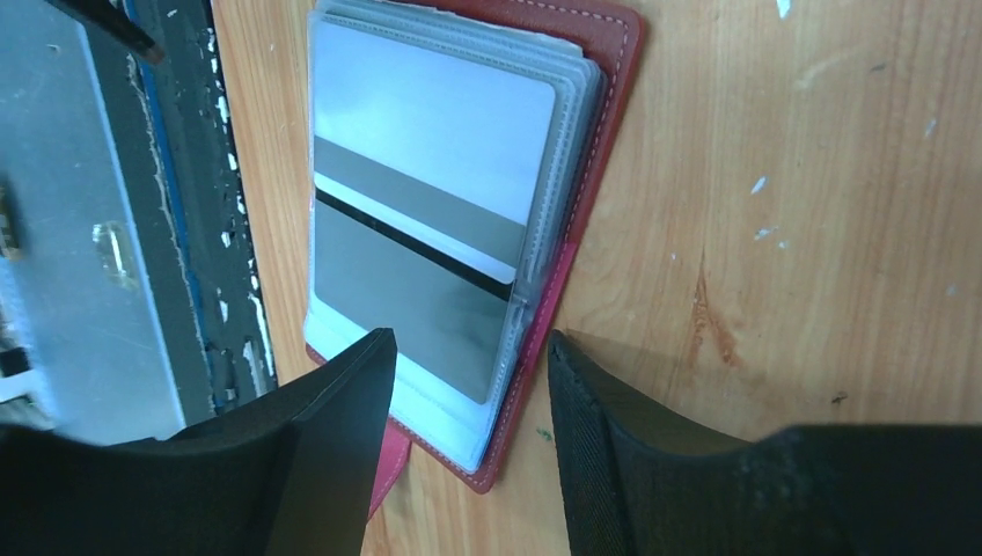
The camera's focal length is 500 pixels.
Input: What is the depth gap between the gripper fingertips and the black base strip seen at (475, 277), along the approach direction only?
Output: About 12 mm.
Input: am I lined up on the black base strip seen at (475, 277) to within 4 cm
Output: Yep.
